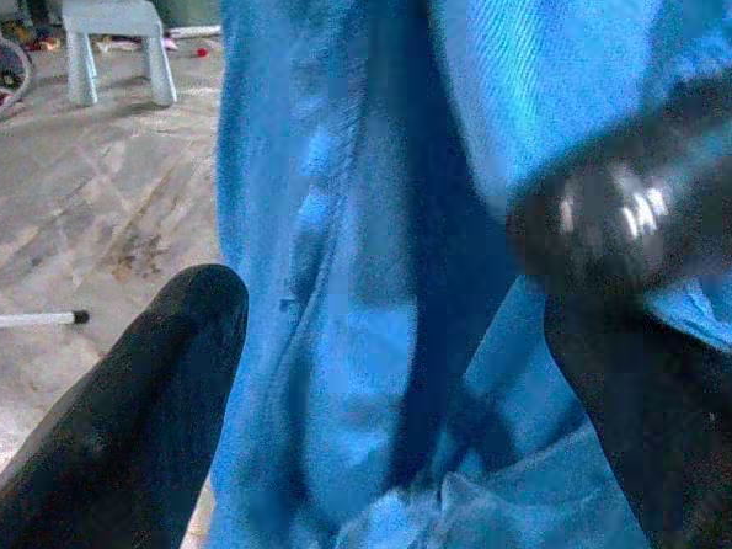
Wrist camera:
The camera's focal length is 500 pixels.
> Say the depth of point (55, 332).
38.2 inches
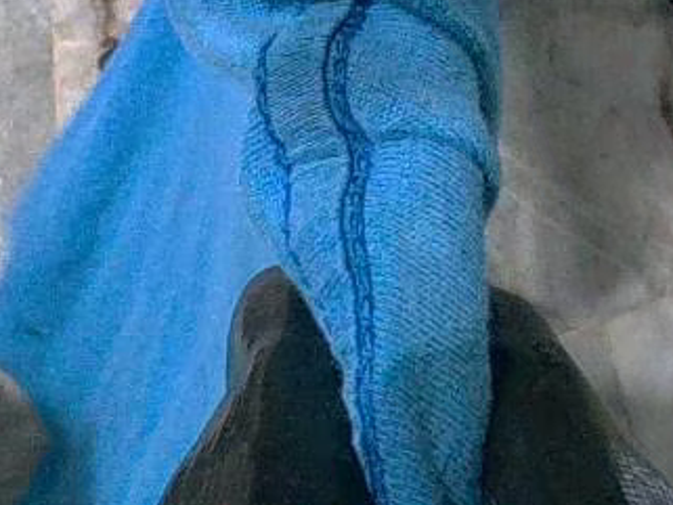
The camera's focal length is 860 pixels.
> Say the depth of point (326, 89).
3.2 inches
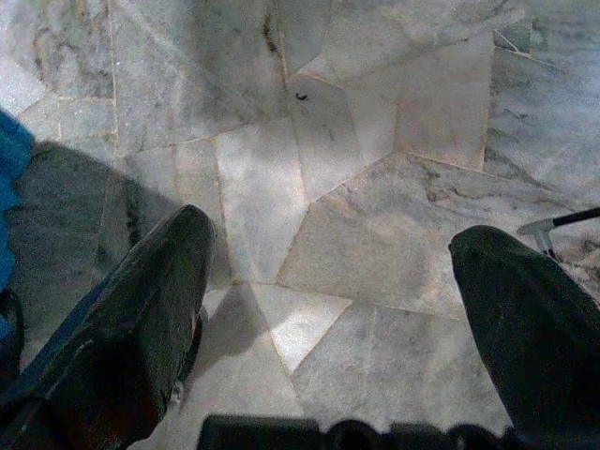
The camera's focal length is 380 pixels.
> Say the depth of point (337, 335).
26.9 inches
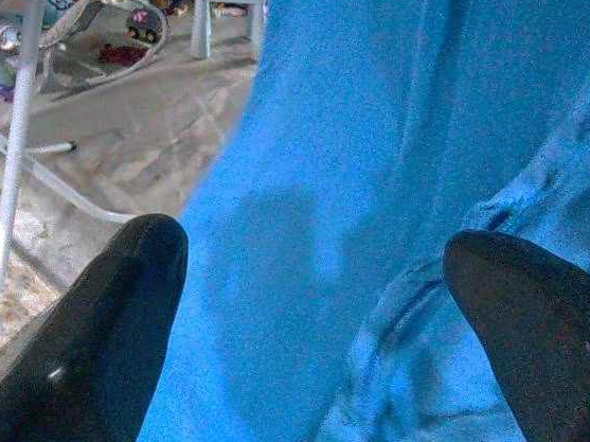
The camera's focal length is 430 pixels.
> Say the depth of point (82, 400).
2.3 inches
